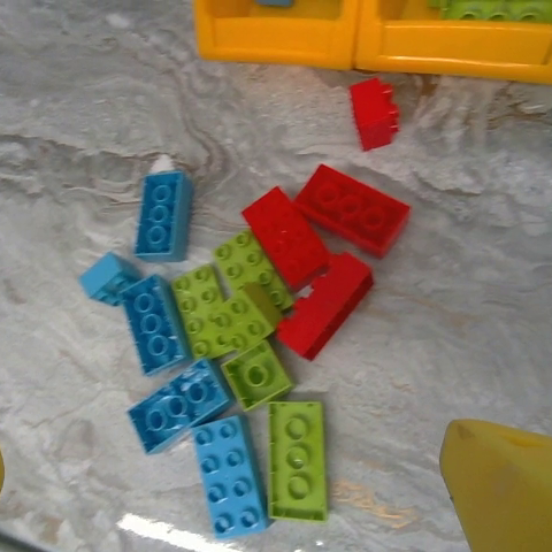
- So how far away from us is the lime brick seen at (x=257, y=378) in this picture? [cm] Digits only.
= 27.5
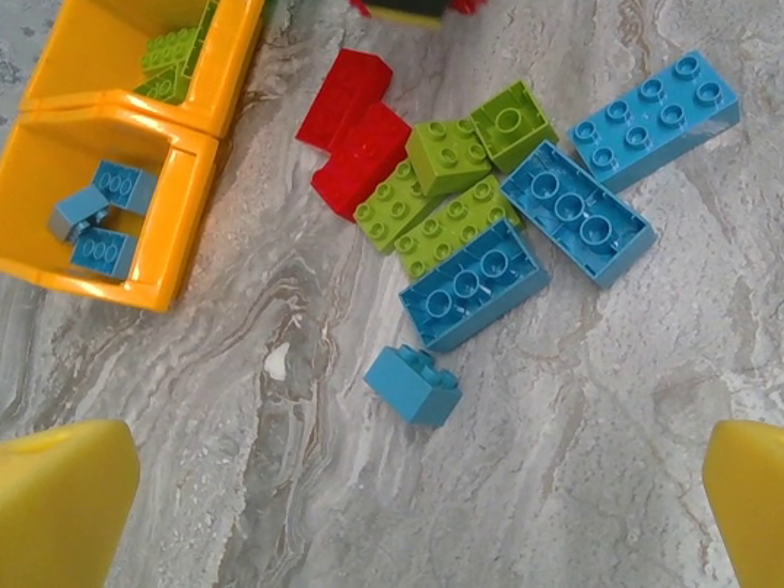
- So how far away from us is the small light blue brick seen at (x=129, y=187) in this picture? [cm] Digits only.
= 41.9
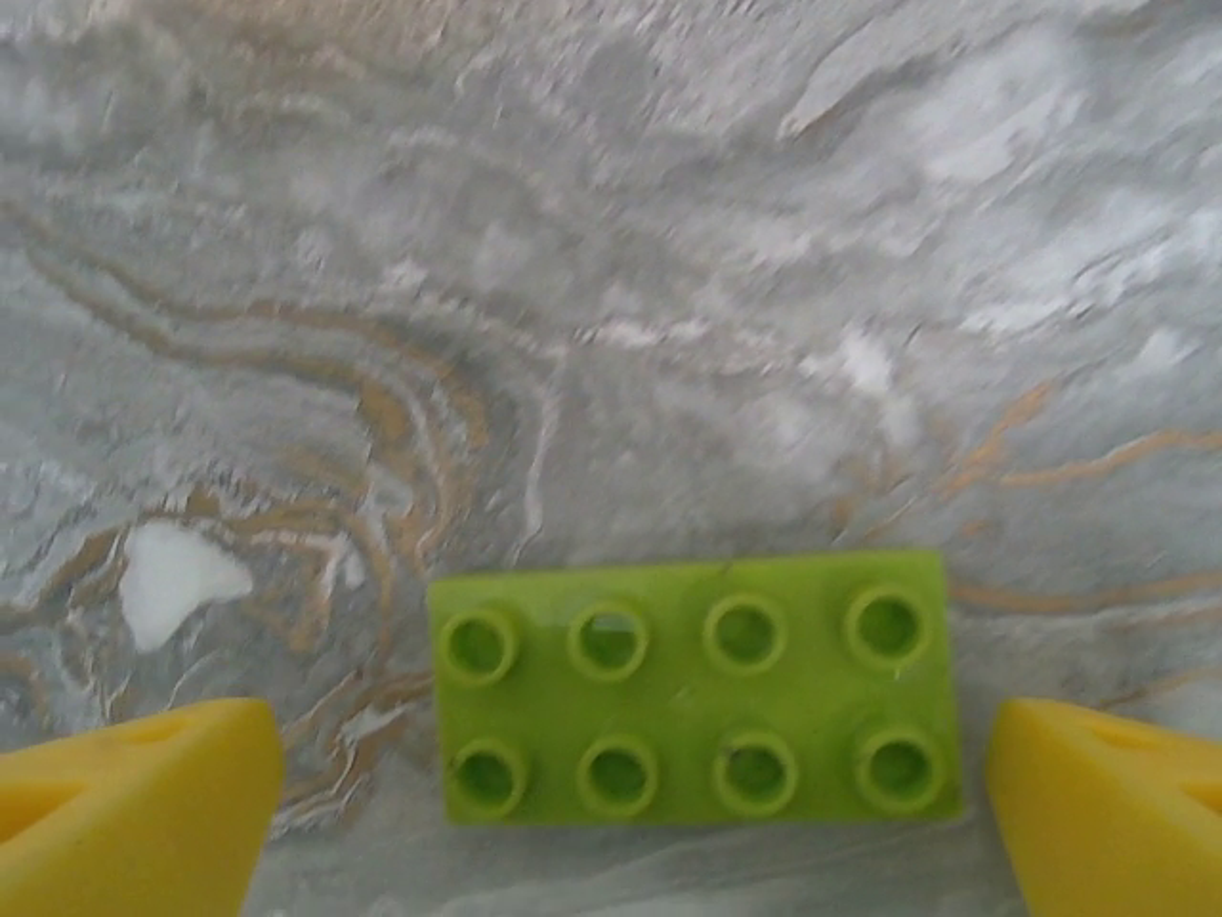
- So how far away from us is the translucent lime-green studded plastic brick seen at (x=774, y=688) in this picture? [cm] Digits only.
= 9.0
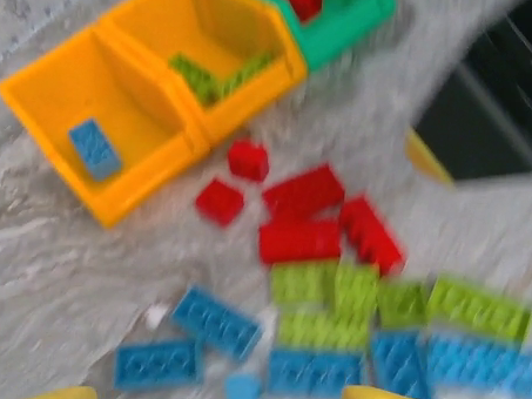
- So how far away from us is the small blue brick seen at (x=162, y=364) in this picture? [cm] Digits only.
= 33.8
